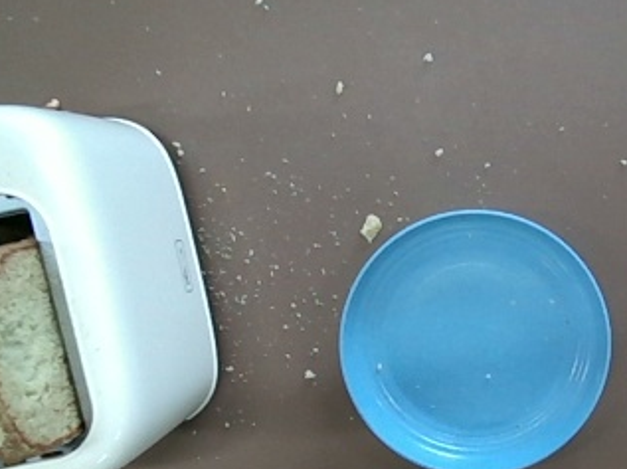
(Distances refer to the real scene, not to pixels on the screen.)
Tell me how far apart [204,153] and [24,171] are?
16.8 cm

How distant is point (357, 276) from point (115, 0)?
0.883 ft

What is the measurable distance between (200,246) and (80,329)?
0.17 meters

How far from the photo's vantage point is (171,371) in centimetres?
50.7

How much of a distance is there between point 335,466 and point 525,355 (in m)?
0.17

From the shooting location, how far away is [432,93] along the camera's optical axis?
565 mm

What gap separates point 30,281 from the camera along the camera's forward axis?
43.7cm

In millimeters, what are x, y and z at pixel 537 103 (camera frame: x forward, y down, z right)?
(551, -96, 164)

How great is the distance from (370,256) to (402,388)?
0.352 ft

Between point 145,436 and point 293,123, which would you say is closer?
point 145,436

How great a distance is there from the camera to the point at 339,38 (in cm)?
57.5

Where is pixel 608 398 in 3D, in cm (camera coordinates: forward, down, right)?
(55.3, 12.5, 22.4)

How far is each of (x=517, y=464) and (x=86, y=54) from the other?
0.44m

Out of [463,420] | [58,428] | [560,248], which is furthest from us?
[463,420]

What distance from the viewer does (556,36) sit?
0.55 metres

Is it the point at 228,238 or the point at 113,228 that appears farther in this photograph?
the point at 228,238

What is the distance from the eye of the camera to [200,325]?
0.57 m

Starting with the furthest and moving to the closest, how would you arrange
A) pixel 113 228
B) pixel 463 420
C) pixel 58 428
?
1. pixel 463 420
2. pixel 113 228
3. pixel 58 428

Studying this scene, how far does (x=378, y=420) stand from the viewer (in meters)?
0.57

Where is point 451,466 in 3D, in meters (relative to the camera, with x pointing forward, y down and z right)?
(0.557, 0.173, 0.103)

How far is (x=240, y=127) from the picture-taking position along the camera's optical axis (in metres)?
0.59

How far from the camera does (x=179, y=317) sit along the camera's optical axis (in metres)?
0.53

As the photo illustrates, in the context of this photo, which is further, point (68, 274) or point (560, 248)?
point (560, 248)
